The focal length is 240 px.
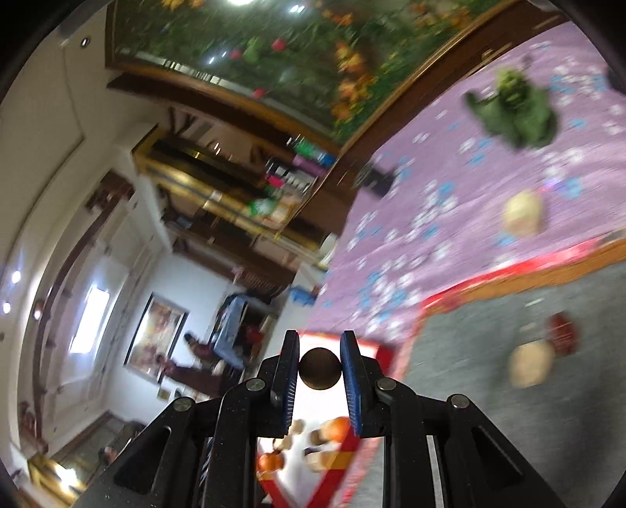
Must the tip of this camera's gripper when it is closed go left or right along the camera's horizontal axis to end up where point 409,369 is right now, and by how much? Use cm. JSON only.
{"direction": "right", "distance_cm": 9.2}

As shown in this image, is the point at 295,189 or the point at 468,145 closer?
the point at 468,145

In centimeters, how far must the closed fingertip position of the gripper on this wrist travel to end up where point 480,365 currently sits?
13.5

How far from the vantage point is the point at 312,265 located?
8.888 feet

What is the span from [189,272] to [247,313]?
7.087 feet

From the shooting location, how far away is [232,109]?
1370 mm

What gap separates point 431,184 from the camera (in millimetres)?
335

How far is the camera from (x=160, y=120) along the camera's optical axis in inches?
89.73

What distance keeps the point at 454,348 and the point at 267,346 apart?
3.697 metres

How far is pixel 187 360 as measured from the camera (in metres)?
4.453

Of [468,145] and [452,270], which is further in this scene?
[468,145]

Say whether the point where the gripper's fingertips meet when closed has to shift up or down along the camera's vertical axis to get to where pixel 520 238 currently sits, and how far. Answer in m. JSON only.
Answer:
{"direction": "up", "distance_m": 0.073}

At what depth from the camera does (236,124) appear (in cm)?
138.3

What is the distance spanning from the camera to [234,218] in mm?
2415

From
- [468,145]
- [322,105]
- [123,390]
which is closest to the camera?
[468,145]

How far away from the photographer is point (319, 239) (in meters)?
2.395

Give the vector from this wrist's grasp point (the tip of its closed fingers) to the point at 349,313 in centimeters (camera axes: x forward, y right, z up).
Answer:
(26.5, 5.5, -2.1)

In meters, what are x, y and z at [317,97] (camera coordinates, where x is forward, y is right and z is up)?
(1.128, 0.011, 1.061)

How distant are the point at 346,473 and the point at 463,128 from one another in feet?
1.753

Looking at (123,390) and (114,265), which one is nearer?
(114,265)

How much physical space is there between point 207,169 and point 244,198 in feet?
1.678

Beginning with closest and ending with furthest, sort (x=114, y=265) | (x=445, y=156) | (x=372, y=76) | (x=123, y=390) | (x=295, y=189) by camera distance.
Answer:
1. (x=445, y=156)
2. (x=372, y=76)
3. (x=295, y=189)
4. (x=114, y=265)
5. (x=123, y=390)

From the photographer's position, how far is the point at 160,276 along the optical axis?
15.393 ft

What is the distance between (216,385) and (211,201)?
8.842 feet

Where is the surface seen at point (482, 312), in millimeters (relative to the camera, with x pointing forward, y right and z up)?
(167, 141, -29)

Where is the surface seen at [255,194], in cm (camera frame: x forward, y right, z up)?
(220.2, -58.3, 82.2)

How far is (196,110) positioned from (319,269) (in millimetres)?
2021
